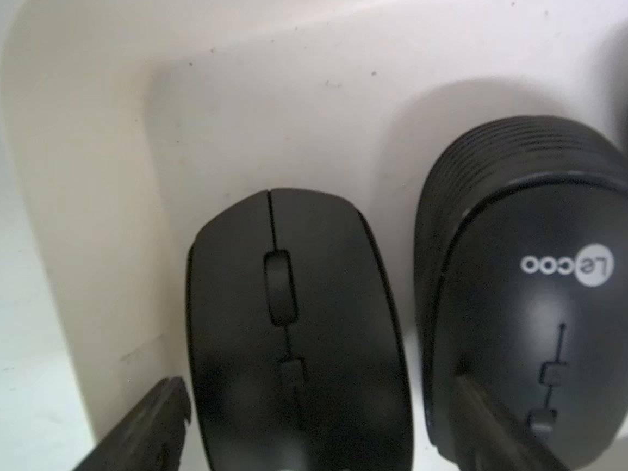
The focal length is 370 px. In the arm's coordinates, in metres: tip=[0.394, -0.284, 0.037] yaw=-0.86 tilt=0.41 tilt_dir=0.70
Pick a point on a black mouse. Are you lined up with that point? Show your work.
Black mouse: pixel (296, 344)
Spot straight below the gripper: (321, 393)
Offset right in the image ≈ -0.006 m
Offset up in the image ≈ 0.016 m
Image right, in the arm's axes = (cos(yaw), sin(yaw)) = (cos(-0.86), sin(-0.86)) = (0.652, -0.758)
Image up, in the arm's axes = (-sin(yaw), cos(yaw)) = (0.758, 0.652)
Move = offset right × image right + offset up × image up = -0.006 × (0.652, -0.758) + 0.016 × (0.758, 0.652) = (0.008, 0.015) m
New position = tip + move = (0.394, -0.284) + (0.008, 0.015) = (0.402, -0.269) m
Length of the move = √(0.008² + 0.015²) = 0.017 m
Lined up (within 0.02 m)? 0.017 < 0.02, so yes
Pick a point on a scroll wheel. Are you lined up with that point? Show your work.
Scroll wheel: pixel (278, 260)
Spot straight below the gripper: (321, 393)
Offset right in the image ≈ -0.011 m
Offset up in the image ≈ 0.033 m
Image right, in the arm's axes = (cos(yaw), sin(yaw)) = (cos(-0.86), sin(-0.86)) = (0.652, -0.758)
Image up, in the arm's axes = (-sin(yaw), cos(yaw)) = (0.758, 0.652)
Move = offset right × image right + offset up × image up = -0.011 × (0.652, -0.758) + 0.033 × (0.758, 0.652) = (0.018, 0.030) m
New position = tip + move = (0.394, -0.284) + (0.018, 0.030) = (0.412, -0.254) m
Length of the move = √(0.018² + 0.030²) = 0.035 m
Lined up (within 0.02 m)? 0.035 ≥ 0.02, so no
